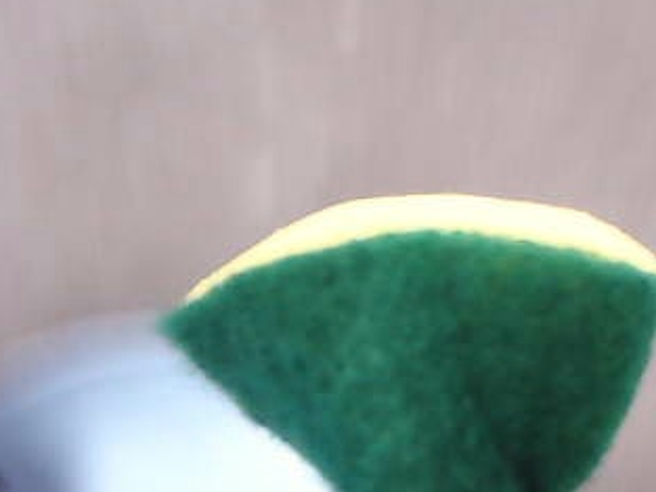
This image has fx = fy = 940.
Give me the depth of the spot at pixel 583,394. approx. 10.3 cm
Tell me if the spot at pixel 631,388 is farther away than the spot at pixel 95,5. no
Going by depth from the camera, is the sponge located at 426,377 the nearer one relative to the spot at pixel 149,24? yes
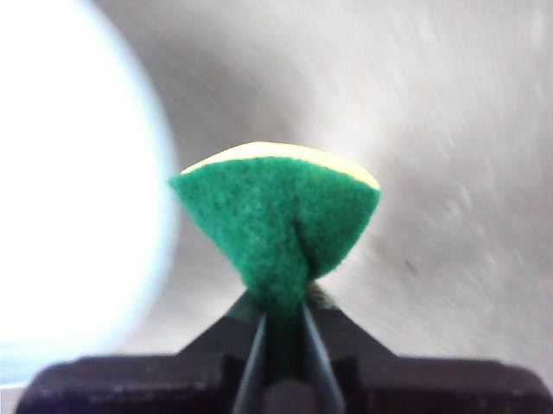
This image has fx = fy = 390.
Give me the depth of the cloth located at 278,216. approx. 10.3 cm
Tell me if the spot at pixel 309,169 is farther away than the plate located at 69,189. no
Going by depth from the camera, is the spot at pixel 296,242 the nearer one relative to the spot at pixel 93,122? yes
